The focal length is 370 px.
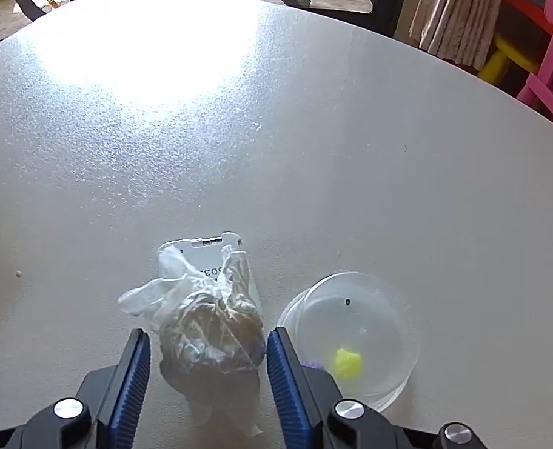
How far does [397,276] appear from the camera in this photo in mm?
175

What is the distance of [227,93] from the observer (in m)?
0.249

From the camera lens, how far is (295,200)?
0.196m

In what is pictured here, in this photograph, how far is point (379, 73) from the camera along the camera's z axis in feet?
0.967

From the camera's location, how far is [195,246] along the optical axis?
159 mm

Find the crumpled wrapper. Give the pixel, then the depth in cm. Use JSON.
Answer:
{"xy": [206, 328], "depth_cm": 10.9}

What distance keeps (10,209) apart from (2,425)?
0.394ft

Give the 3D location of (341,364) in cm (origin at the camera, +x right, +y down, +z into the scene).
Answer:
(2.7, 5.4, 13.8)

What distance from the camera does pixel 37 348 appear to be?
0.129 m

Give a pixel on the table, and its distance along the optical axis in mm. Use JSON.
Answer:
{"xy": [145, 127], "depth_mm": 219}

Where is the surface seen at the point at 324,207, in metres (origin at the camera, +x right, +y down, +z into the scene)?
(0.025, -0.009, 0.195)

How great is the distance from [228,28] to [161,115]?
6.06 inches

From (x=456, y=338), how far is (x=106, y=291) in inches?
6.48

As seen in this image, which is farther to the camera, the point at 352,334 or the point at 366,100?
the point at 366,100

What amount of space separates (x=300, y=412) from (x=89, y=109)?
23.6cm

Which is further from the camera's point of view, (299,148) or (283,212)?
(299,148)

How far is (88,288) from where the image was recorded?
0.492ft

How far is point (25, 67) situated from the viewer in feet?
0.876

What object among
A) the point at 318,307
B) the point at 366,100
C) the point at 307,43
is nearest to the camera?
the point at 318,307
